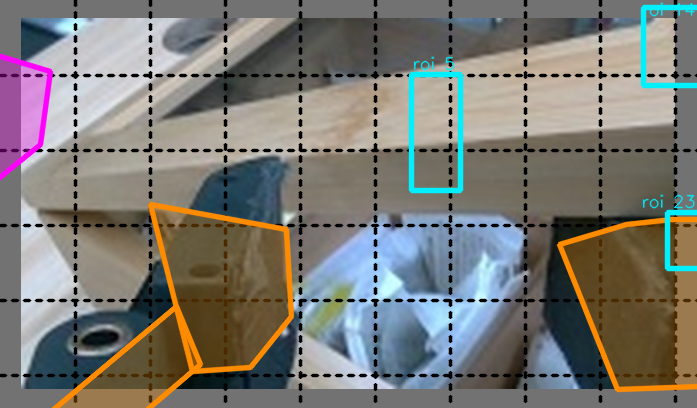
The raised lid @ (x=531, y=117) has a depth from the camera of 92 mm.
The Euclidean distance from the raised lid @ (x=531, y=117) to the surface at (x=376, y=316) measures 117 mm.
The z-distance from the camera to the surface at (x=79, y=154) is 225 mm.
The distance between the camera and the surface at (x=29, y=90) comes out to 439 mm.
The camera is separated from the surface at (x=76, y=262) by 249 mm.
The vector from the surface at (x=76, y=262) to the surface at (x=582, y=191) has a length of 201 mm.
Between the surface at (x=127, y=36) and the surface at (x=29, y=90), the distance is 69 mm.
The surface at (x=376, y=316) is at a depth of 201 mm.
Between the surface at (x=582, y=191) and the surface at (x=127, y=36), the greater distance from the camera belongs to the surface at (x=127, y=36).
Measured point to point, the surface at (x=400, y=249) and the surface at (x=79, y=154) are 104 mm apart.
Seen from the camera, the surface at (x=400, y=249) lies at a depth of 240 mm.
